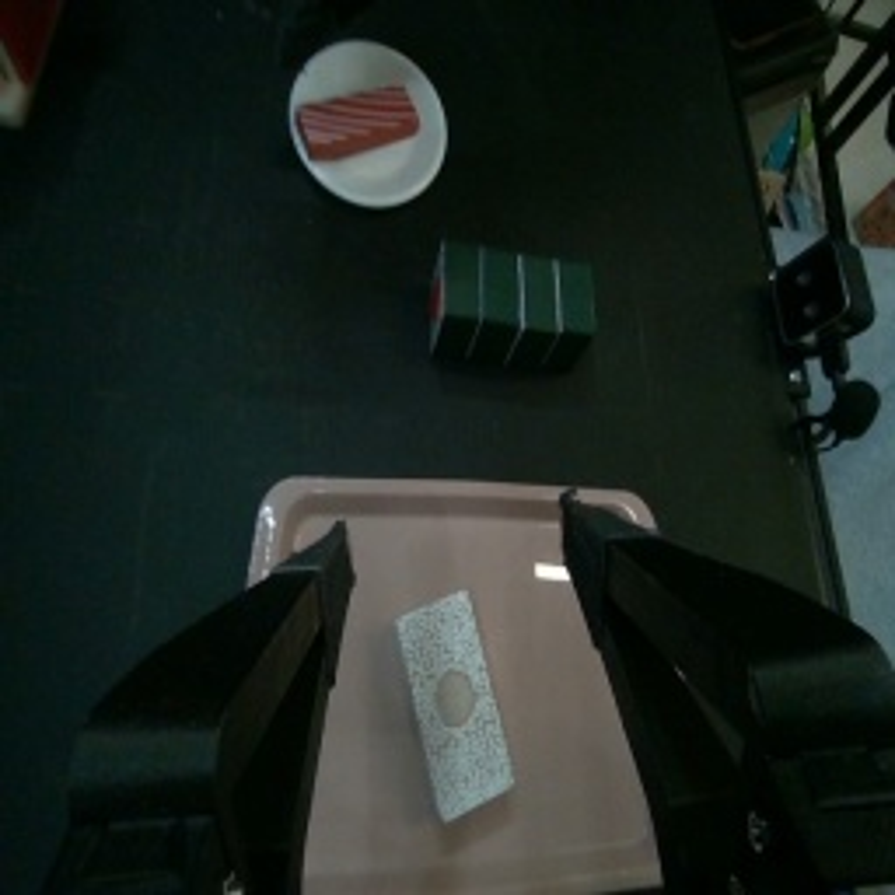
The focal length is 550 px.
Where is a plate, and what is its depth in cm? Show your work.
Pixel: (400, 173)
Edges: (315, 175), (419, 71)
Apparent span = sqrt((419 - 315)**2 + (175 - 71)**2) = 147 px
Real span ~ 9.4 cm
Depth = focal length * real span / apparent span = 550 * 9.4 / 147 = 35.2 cm
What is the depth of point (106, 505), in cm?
25.4
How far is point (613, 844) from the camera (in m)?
0.274
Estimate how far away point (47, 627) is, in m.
0.238
